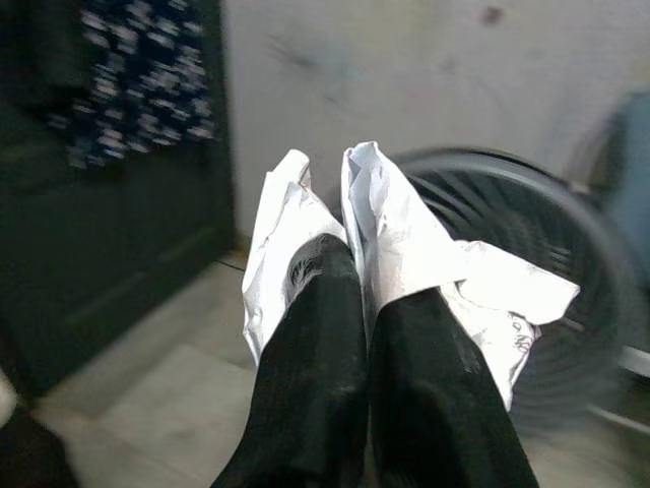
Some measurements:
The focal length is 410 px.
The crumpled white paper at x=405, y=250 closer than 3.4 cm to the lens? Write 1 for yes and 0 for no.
0

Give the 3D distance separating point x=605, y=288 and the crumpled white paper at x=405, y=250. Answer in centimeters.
~28.5 cm.

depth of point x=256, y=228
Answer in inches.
~4.4 in.

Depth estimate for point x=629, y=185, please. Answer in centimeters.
~82.8 cm.

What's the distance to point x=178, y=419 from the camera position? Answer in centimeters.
~93.5 cm.

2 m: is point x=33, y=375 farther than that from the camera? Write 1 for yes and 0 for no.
0

